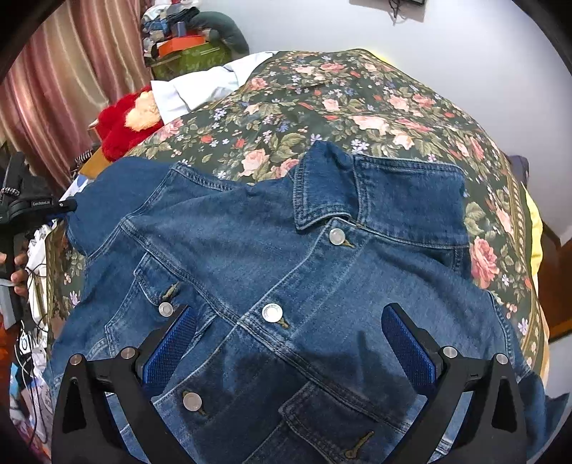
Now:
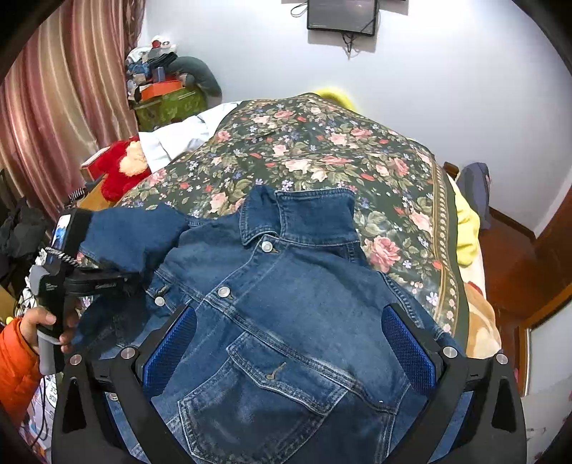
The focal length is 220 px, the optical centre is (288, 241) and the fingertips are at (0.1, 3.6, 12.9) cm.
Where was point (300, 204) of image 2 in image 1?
[392, 178]
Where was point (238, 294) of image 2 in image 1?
[297, 318]
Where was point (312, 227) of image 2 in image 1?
[409, 216]
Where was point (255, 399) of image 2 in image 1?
out of view
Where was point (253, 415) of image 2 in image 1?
out of view
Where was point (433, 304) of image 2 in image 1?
[523, 333]
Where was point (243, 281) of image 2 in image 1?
[304, 295]
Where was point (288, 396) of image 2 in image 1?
out of view
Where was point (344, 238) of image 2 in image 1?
[454, 240]
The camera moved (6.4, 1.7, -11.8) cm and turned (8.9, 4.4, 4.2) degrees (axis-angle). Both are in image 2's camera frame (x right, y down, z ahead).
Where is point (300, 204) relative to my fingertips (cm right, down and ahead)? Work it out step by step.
Same point in image 1: (392, 178)
Lens distortion: too large to triangulate
Estimated depth: about 32.3 cm
Right of the camera = (x - centre x) * depth / focal length = (300 - 288) * 32.3 / 220 = 1.8 cm
Down from the camera = (y - centre y) * depth / focal length = (204 - 241) * 32.3 / 220 = -5.4 cm
Offset = (right, down, depth) - fingertips = (1.8, -5.4, 32.3) - (0.1, 3.6, 12.9) = (1.7, -9.0, 19.4) cm
If I closed now, would that point be between the fingertips? no
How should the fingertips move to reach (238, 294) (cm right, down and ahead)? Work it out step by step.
Same point in image 1: (297, 318)
Lens distortion: small
With the camera's turn undone = (297, 318) rotated by (-8.9, -4.4, -4.2) degrees = (287, 358)
Parallax in y = 358 - 294 = 64 px
Pixels from centre = 358 - 241 = 117 px
Depth = (focal length * move down - pixels from centre * move ahead) / parallax = (220 * 1.7 - 117 * (-11.8)) / 64 = (374 - (-1380.6)) / 64 = 1754.6 / 64 = 27.4 cm
Right of the camera: about -6.4 cm
Down from the camera: about 6.8 cm
Offset = (right, down, depth) - fingertips = (-6.4, 6.8, 27.4) - (0.1, 3.6, 12.9) = (-6.5, 3.2, 14.5) cm
If I closed now, would that point be between the fingertips? no
